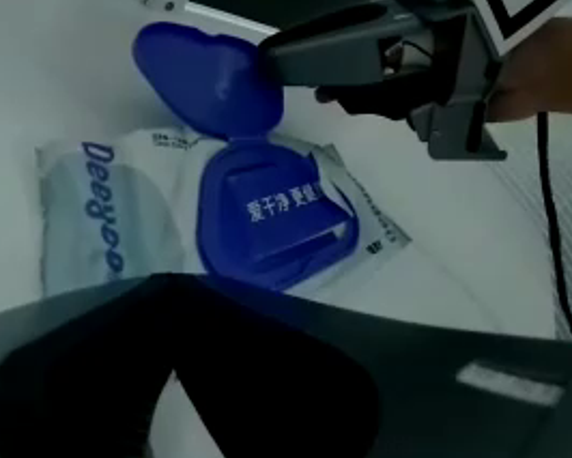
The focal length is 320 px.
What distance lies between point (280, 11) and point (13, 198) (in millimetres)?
422

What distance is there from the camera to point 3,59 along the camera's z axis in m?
0.12

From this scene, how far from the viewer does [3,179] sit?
0.10 metres

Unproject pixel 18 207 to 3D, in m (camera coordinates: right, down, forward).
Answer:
(-0.109, -0.002, 0.107)

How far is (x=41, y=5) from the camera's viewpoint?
15.5 cm

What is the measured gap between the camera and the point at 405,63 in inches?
6.97

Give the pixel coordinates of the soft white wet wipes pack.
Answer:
(110, 233)

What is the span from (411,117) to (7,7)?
0.947 ft

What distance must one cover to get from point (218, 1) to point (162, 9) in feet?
0.26

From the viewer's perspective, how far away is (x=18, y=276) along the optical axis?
10.0 cm

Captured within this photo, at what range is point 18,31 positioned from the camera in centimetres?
13.1

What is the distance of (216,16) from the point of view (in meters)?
0.33

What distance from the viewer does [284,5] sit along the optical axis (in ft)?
1.26

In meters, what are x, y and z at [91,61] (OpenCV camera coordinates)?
(-0.124, -0.106, 0.165)
